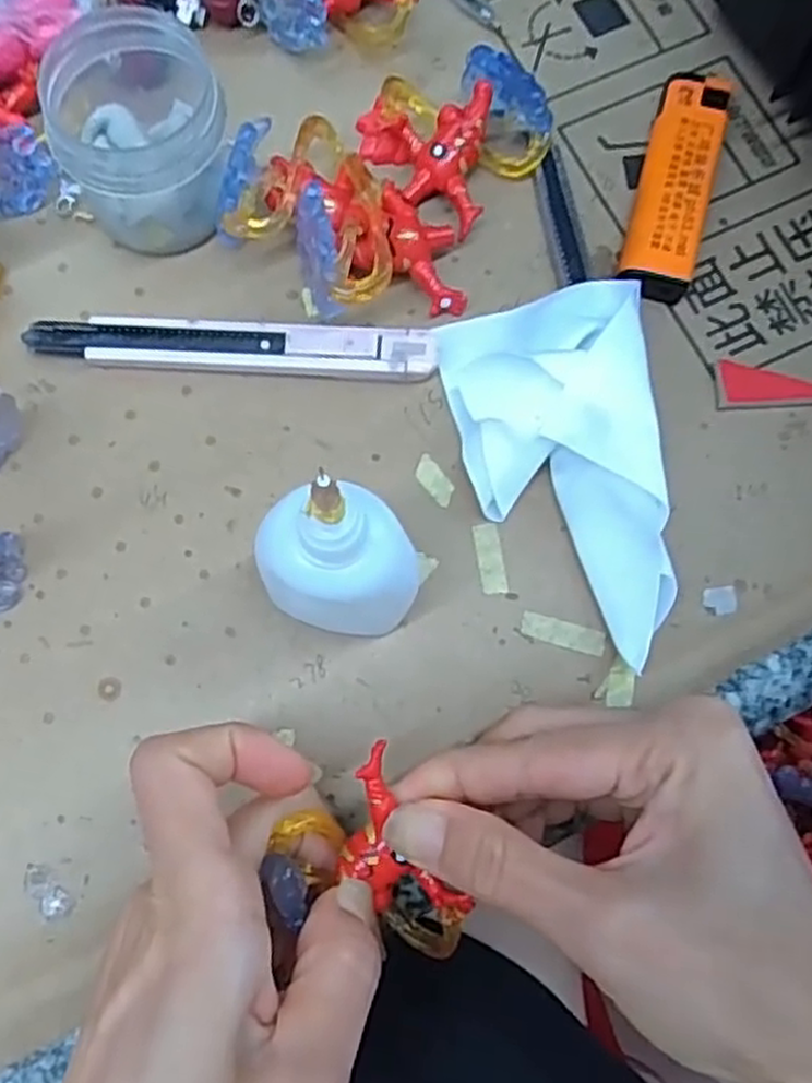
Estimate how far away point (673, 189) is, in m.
0.271
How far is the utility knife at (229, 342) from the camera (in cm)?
26.6
